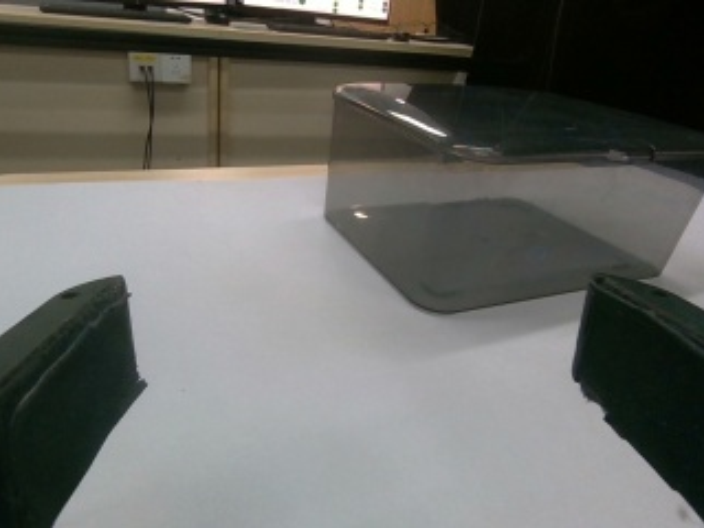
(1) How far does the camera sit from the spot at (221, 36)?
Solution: 129.7 cm.
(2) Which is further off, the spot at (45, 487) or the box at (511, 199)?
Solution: The box at (511, 199).
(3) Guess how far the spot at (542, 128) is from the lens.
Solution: 29.1 cm.
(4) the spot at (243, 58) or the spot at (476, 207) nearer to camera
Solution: The spot at (476, 207).
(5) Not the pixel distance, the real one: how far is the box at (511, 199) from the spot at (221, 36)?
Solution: 127.5 cm.
